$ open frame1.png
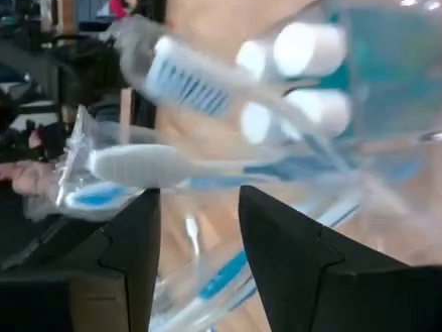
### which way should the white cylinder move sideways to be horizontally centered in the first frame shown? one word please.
left

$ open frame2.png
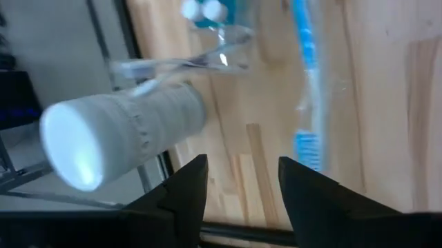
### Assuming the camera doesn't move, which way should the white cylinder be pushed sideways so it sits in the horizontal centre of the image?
right

